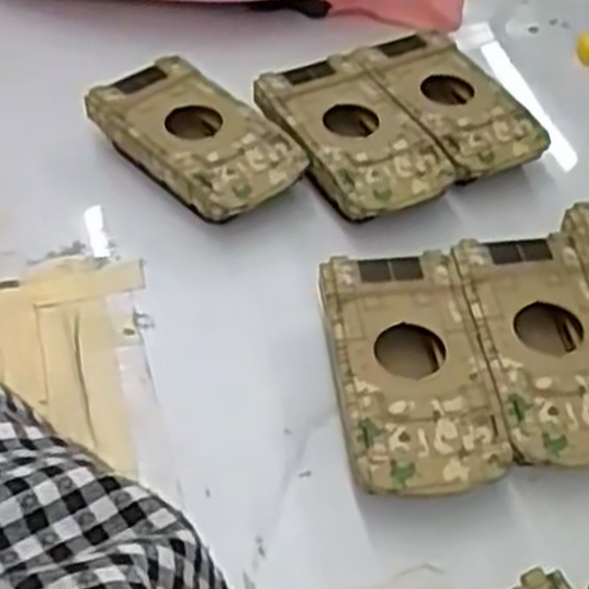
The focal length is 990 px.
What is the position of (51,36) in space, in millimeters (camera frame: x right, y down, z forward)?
(-118, -126, 485)

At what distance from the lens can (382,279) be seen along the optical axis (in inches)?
14.06

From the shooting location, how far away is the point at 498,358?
1.094 feet

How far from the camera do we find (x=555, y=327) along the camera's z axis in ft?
1.14

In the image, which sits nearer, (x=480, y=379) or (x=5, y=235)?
(x=480, y=379)

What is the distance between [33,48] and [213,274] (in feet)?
0.55

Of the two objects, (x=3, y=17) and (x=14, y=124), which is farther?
(x=3, y=17)

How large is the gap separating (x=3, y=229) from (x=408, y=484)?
0.664 feet

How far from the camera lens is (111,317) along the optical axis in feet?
1.23

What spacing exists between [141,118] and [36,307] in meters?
0.10

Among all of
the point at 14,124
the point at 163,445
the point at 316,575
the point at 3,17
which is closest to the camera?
the point at 316,575

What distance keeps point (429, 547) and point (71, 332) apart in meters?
0.15

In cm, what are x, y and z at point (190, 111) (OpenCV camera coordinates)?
(-4.5, -7.9, 42.8)

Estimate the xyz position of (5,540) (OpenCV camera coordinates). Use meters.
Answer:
(-0.066, 0.056, 0.231)

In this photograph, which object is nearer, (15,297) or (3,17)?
(15,297)

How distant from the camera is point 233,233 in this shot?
40.6 cm

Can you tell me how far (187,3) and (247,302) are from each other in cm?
19.6

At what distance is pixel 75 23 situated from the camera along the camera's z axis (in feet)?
1.66

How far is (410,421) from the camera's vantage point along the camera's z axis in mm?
316

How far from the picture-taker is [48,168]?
421mm

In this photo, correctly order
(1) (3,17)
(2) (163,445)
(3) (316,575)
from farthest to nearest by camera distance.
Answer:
(1) (3,17)
(2) (163,445)
(3) (316,575)

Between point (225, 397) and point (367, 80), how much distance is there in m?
0.17

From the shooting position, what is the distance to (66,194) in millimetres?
415
